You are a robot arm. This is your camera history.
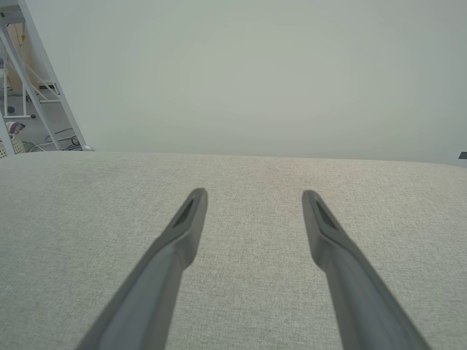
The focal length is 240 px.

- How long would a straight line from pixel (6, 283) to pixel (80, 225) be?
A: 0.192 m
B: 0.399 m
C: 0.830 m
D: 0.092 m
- D
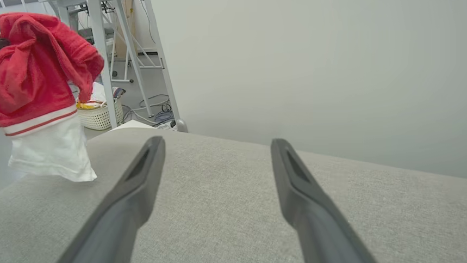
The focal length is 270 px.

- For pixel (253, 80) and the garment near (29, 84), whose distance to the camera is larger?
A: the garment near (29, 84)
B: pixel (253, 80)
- B
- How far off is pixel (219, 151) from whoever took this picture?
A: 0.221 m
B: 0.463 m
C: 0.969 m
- B
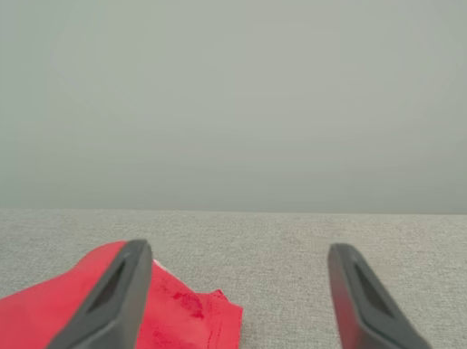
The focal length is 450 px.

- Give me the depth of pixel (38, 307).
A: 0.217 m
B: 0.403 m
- A
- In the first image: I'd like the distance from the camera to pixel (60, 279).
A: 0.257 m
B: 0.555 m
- A
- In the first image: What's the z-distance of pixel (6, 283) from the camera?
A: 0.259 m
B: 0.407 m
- A
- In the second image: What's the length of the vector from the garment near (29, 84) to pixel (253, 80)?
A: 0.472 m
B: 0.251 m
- A
